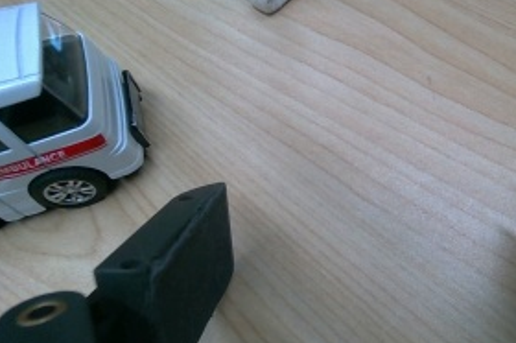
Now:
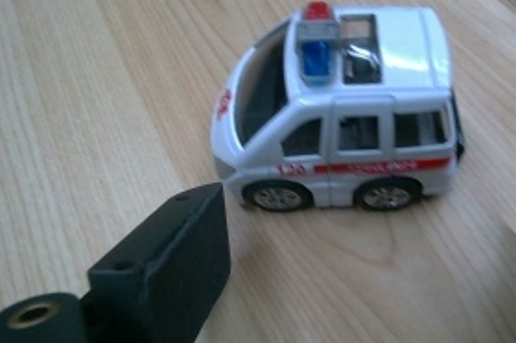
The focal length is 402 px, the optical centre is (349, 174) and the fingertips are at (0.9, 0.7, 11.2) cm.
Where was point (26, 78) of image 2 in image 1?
out of view
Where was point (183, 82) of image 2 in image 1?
out of view
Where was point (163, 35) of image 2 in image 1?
out of view
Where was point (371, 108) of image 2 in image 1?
out of view
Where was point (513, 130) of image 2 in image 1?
[216, 95]
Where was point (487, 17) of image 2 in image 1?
out of view
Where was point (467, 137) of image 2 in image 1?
[169, 113]
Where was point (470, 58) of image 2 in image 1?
[176, 40]
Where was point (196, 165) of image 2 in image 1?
out of view
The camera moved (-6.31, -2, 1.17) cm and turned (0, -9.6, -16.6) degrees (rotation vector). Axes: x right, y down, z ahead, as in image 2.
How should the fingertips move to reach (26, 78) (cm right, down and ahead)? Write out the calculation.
Match in image 1: out of view, so can't triangulate
Depth ≈ 13.5 cm
Right of the camera ≈ -11.0 cm
Down from the camera ≈ -3.3 cm
Offset = (right, down, depth) - fingertips = (-11.0, -3.3, 13.5) - (0.9, 0.7, 11.2) = (-11.9, -4.0, 2.3) cm
Between the fingers? no
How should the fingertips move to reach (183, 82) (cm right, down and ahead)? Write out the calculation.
Match in image 1: out of view, so can't triangulate
Depth ≈ 13.4 cm
Right of the camera = (x - centre x) · depth / focal length = (183 - 349) · 13.4 / 402 = -5.5 cm
Down from the camera = (y - centre y) · depth / focal length = (82 - 174) · 13.4 / 402 = -3.1 cm
Offset = (right, down, depth) - fingertips = (-5.5, -3.1, 13.4) - (0.9, 0.7, 11.2) = (-6.4, -3.8, 2.2) cm
Between the fingers? no
